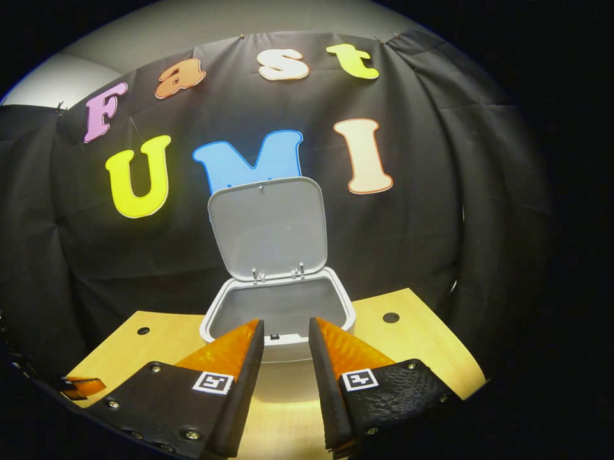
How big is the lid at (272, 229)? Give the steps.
Real span: about 19.4 cm
Opposite edges: (215, 238), (325, 221)
Apparent span = sqrt((325 - 215)^2 + (238 - 221)^2) = 111 px
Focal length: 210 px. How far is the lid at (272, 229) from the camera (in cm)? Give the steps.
Depth = focal length * real span / apparent span = 210 * 19.4 / 111 = 36.7 cm
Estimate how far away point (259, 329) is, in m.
0.127
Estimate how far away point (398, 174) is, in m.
0.596
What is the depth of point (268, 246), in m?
0.362
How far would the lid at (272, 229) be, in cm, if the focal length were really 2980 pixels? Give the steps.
Depth = focal length * real span / apparent span = 2980 * 19.4 / 111 = 520.8 cm
